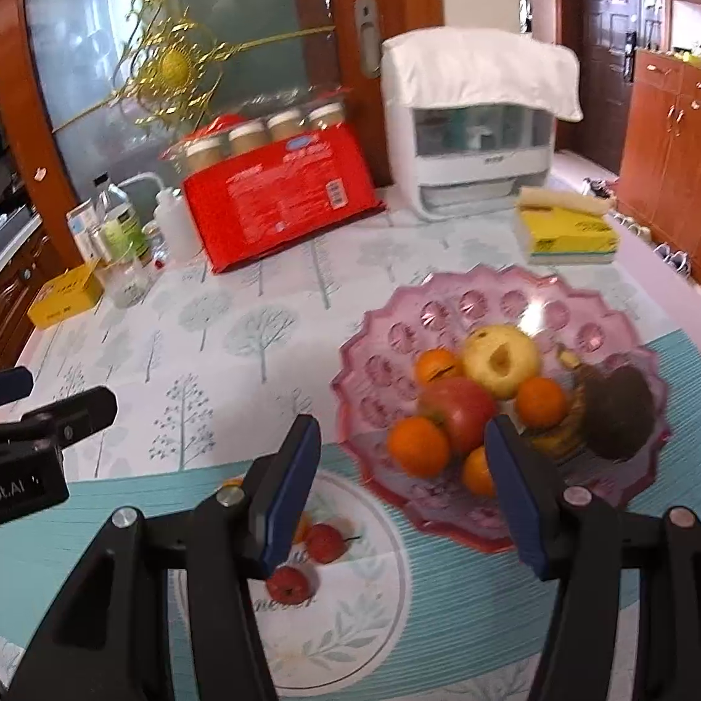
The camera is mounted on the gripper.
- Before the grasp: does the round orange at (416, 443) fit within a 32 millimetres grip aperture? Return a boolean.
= false
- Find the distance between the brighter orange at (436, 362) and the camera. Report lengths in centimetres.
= 32
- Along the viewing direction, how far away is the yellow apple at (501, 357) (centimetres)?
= 31
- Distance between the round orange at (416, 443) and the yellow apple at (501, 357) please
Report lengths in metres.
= 0.12
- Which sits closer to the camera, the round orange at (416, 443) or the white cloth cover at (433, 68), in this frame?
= round orange
